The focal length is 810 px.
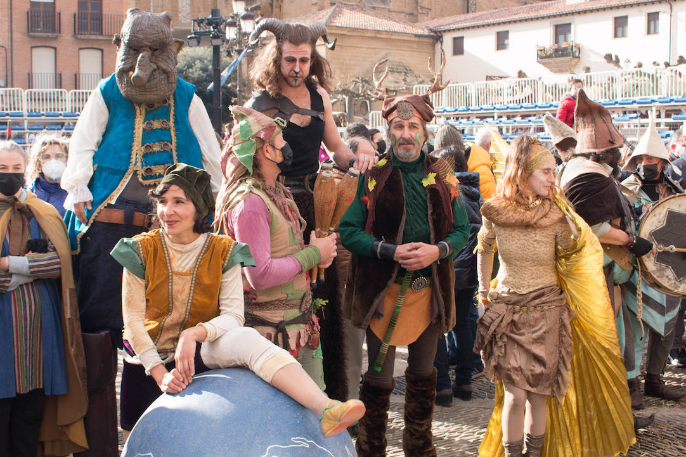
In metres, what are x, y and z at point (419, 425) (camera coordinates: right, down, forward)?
(0.41, 1.07, 4.40)

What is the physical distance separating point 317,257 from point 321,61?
1.40 metres

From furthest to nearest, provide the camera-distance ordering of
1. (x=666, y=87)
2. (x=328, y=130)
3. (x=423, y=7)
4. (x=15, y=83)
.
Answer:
(x=423, y=7), (x=15, y=83), (x=666, y=87), (x=328, y=130)

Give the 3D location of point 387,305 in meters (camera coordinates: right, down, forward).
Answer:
(0.24, 0.42, 4.38)

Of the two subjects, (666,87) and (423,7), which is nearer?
(666,87)

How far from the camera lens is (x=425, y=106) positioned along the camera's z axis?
440 centimetres

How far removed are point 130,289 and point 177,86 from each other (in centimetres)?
143

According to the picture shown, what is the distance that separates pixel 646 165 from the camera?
5.90 metres

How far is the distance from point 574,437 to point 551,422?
15cm

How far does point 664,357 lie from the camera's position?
6142 mm

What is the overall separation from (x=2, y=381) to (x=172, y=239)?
3.99 feet

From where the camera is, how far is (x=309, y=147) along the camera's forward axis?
4617mm

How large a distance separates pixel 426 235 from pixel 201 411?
1862 mm

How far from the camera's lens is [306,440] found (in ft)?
9.43

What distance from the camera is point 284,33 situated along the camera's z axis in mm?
4430

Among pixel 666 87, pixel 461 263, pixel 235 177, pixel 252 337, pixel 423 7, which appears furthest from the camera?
pixel 423 7

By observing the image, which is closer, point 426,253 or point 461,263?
point 426,253

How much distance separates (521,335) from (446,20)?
156 feet

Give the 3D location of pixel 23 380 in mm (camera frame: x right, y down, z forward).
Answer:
(-1609, 765, 4026)

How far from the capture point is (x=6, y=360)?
157 inches

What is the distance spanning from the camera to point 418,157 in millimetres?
4389

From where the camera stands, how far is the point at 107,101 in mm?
4355
